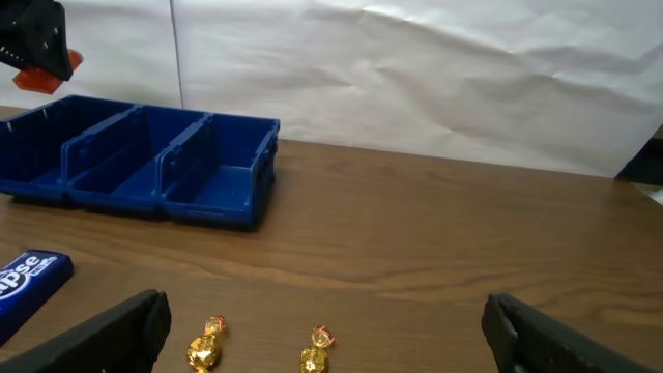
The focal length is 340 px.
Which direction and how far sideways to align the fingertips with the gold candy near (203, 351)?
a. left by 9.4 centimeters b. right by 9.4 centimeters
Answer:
a
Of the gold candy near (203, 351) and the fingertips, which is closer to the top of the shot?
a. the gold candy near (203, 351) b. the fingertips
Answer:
b
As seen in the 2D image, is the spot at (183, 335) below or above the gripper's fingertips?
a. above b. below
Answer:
b
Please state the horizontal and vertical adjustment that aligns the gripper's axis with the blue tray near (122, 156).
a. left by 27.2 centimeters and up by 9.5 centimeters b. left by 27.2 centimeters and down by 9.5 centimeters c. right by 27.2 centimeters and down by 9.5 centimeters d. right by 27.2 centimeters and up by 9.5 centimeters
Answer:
b
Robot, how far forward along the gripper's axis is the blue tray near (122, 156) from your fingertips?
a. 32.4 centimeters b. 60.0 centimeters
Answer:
a
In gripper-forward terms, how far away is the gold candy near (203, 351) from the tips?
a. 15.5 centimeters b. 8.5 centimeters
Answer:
b
